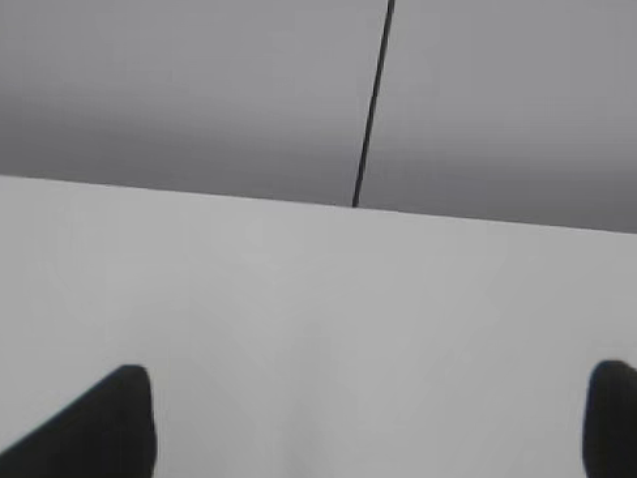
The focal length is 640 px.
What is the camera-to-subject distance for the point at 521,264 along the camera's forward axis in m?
0.566

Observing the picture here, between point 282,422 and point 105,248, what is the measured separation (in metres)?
0.212

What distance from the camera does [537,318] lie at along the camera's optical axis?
0.519 meters

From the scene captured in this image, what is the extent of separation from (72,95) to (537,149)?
0.465 meters

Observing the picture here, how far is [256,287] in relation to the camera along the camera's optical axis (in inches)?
20.14

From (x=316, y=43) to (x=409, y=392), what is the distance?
0.324 metres

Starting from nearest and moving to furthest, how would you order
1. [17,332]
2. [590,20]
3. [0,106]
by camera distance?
[17,332], [590,20], [0,106]

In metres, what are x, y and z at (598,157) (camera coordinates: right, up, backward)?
(0.285, 0.083, -0.640)

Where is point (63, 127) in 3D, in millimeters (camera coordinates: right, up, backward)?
(-258, 113, -669)

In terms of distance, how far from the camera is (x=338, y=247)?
1.830ft

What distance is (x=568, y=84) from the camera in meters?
0.592

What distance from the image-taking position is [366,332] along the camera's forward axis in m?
0.488

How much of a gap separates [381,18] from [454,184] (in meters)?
0.194

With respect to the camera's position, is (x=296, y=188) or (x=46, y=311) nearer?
(x=46, y=311)

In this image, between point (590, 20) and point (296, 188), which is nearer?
point (590, 20)

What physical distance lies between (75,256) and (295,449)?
0.239 meters

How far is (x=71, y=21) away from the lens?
0.599 metres

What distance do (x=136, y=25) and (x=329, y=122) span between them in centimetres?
19.7

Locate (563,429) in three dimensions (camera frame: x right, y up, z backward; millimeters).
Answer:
(169, -131, -442)

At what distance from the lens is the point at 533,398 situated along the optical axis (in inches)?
18.05

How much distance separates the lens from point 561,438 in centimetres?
43.6

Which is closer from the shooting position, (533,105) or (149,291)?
(149,291)

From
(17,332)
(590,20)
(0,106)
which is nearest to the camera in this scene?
(17,332)
